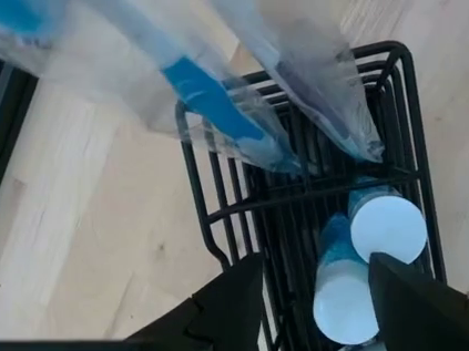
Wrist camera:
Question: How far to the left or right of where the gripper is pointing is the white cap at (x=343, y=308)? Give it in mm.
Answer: right 10 mm

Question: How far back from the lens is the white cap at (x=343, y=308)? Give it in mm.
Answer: 115 mm

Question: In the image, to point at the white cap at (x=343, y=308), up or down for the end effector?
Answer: down

